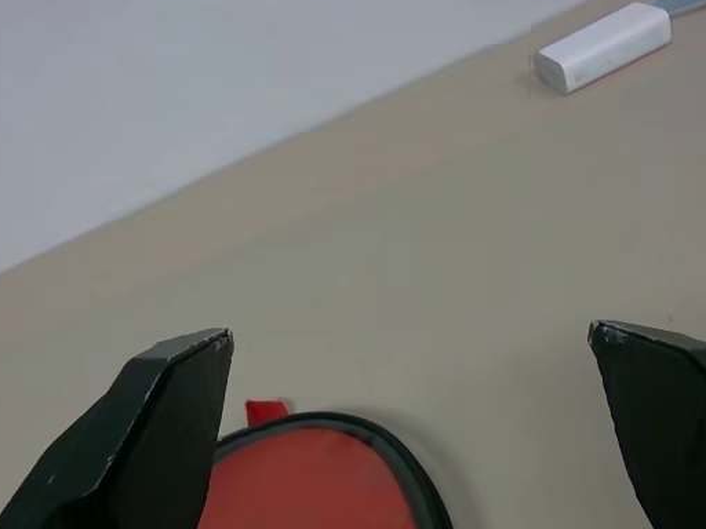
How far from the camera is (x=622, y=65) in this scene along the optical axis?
41.5 cm

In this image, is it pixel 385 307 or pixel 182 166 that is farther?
pixel 182 166

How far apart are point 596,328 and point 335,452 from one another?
17.5 centimetres

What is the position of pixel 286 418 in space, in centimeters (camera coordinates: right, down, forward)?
(-3.4, 7.9, 27.7)

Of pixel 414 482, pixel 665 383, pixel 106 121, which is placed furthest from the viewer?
pixel 106 121

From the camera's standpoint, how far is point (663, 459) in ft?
0.259

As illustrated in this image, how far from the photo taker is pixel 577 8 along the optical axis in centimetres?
53.0

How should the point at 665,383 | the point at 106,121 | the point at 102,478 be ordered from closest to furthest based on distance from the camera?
the point at 102,478 → the point at 665,383 → the point at 106,121

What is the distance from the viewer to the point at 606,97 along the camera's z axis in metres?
0.401

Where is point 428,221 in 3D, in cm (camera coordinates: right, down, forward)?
(5.1, -2.9, 37.6)

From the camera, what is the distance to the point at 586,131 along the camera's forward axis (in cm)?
38.1

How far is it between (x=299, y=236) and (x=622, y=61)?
276 mm

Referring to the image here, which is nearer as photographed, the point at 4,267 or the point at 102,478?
the point at 102,478

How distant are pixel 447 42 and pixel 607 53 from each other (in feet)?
0.603

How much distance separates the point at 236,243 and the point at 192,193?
0.158 metres

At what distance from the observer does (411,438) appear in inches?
10.03

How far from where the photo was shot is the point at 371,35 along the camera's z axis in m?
0.542

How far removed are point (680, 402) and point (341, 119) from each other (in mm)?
527

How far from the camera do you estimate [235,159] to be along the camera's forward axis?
0.611m

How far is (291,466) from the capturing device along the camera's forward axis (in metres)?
0.254

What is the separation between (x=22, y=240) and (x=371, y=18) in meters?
0.483

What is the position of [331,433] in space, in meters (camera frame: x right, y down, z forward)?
(-0.010, 0.081, 0.259)
